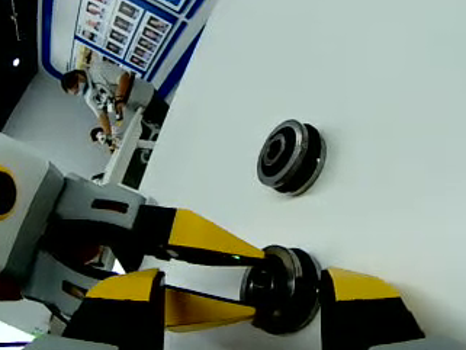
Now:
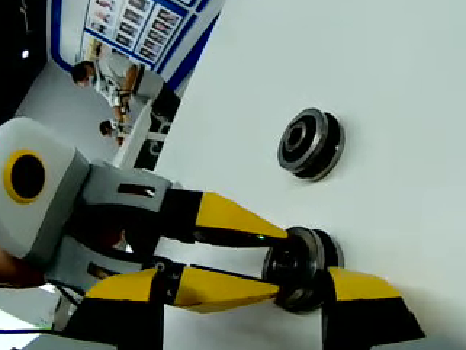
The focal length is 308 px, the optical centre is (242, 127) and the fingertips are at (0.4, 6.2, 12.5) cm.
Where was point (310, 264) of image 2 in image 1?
[288, 283]
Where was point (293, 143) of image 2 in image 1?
[273, 156]
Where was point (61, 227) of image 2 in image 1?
[36, 243]
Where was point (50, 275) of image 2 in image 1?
[26, 291]
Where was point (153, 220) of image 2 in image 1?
[126, 237]
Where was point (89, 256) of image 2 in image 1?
[64, 273]
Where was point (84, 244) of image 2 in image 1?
[60, 261]
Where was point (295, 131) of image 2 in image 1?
[274, 144]
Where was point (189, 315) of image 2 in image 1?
[169, 333]
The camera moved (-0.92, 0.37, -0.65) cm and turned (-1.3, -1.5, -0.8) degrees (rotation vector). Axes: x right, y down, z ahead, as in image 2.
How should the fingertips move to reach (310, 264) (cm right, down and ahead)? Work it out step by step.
In image 1: (288, 283)
Lens distortion: too large to triangulate
Estimated depth ~ 12.4 cm
Right of the camera ~ 3.0 cm
Down from the camera ~ 6.0 cm
Offset = (right, down, depth) - fingertips = (3.0, 6.0, 12.4) - (0.4, 6.2, 12.5) = (2.6, -0.2, -0.1) cm
Would closing now pinch that exact spot? maybe
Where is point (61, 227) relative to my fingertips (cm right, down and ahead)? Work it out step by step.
In image 1: (36, 243)
Lens distortion: too large to triangulate
Estimated depth ~ 14.5 cm
Right of the camera ~ -10.2 cm
Down from the camera ~ 5.6 cm
Offset = (right, down, depth) - fingertips = (-10.2, 5.6, 14.5) - (0.4, 6.2, 12.5) = (-10.6, -0.6, 2.0) cm
Would closing now pinch that exact spot? no
